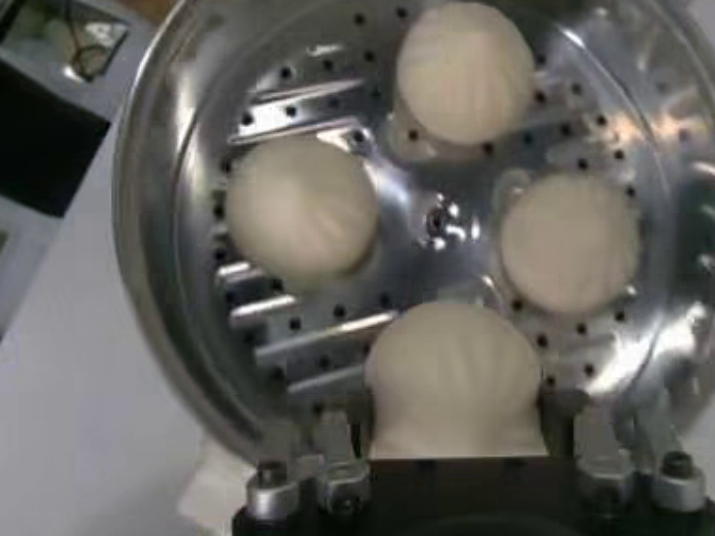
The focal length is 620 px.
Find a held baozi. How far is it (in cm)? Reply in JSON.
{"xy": [455, 380], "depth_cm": 22.7}
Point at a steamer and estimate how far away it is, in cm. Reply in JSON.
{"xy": [693, 138], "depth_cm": 33.1}
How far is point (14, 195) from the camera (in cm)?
90.3
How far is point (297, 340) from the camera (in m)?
0.328
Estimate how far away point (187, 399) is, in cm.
24.9
